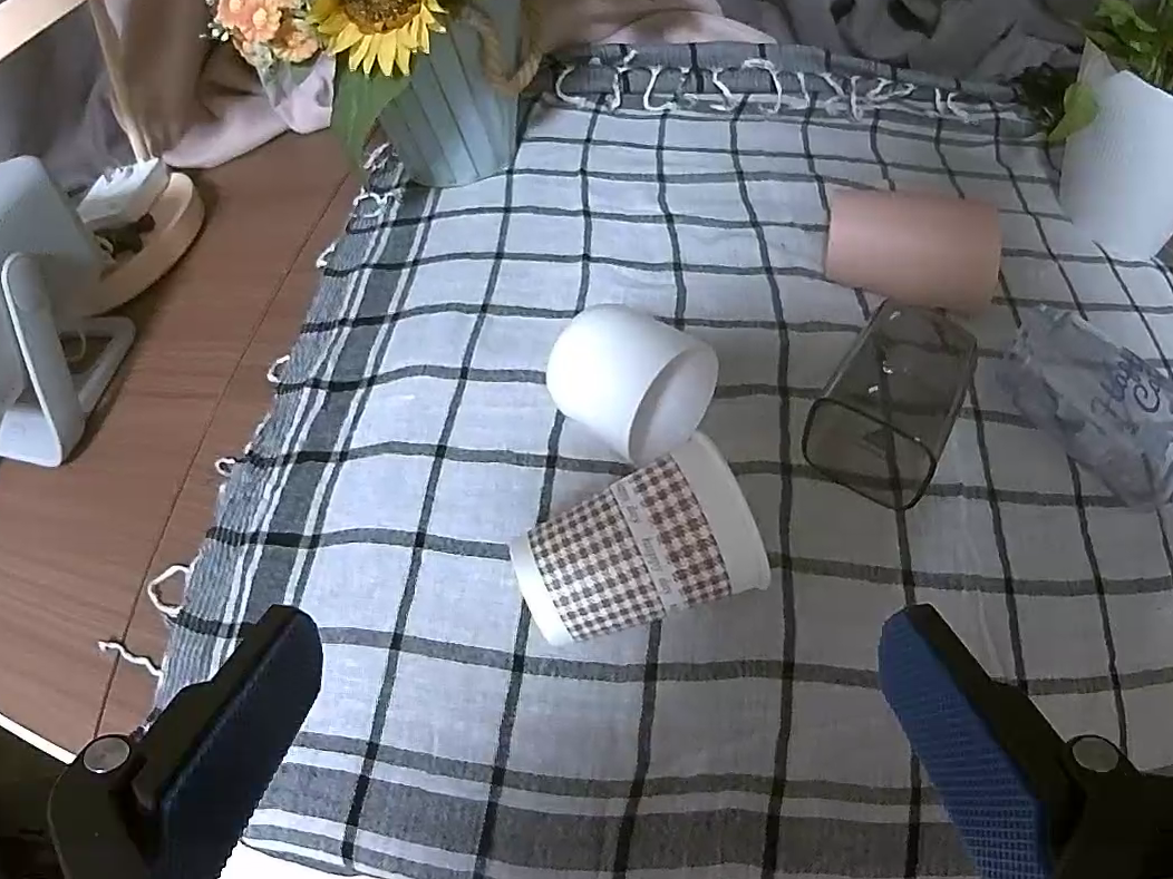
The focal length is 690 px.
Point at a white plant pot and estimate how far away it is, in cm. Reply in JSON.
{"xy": [1143, 160], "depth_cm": 35.9}
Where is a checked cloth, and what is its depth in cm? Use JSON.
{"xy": [721, 763], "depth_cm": 25.6}
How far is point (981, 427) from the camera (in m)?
0.35
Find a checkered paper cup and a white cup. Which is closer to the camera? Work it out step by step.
Checkered paper cup: pixel (672, 537), depth ≈ 25.8 cm
White cup: pixel (629, 377), depth ≈ 30.6 cm
Compare the depths: 25.8 < 30.6
Answer: checkered paper cup
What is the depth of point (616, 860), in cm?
23.4
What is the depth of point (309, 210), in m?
0.54
